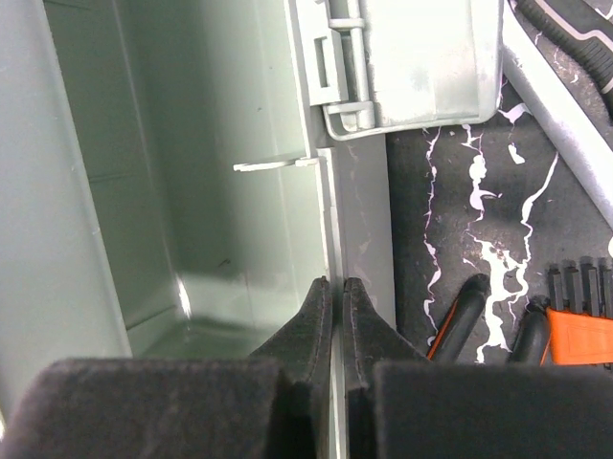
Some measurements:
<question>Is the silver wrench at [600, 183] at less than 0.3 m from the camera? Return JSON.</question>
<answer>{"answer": true}</answer>
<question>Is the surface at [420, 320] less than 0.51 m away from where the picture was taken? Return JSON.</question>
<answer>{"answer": true}</answer>
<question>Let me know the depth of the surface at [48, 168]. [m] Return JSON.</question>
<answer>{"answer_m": 0.191}</answer>
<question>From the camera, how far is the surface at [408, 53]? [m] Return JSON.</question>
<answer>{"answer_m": 0.121}</answer>
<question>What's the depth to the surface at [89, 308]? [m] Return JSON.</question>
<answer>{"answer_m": 0.208}</answer>
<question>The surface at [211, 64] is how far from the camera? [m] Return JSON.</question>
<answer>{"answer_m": 0.250}</answer>
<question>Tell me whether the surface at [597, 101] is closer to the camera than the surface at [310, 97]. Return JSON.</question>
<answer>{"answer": false}</answer>
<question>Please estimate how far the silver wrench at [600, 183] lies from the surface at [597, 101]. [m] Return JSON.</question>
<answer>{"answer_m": 0.036}</answer>
